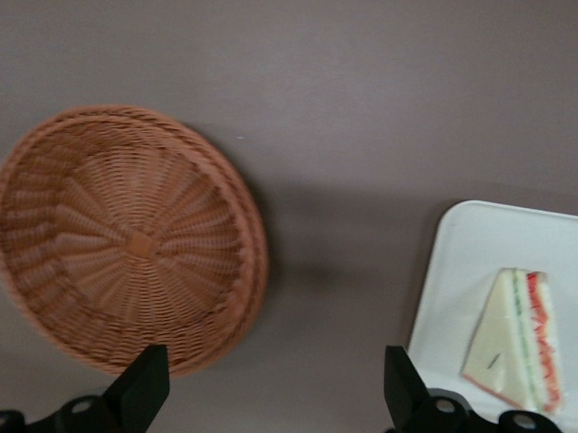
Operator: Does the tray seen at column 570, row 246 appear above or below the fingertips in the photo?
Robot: above
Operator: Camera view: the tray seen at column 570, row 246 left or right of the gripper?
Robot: right
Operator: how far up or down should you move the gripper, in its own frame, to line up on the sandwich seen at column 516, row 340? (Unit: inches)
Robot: down: 3.4 in
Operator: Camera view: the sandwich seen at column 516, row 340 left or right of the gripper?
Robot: right
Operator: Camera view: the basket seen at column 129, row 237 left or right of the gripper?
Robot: left
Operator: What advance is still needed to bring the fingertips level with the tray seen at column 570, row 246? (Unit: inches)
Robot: 9.2 in
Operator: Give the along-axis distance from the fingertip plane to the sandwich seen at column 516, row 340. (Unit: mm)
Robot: 188 mm
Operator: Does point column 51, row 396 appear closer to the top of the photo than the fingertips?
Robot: no
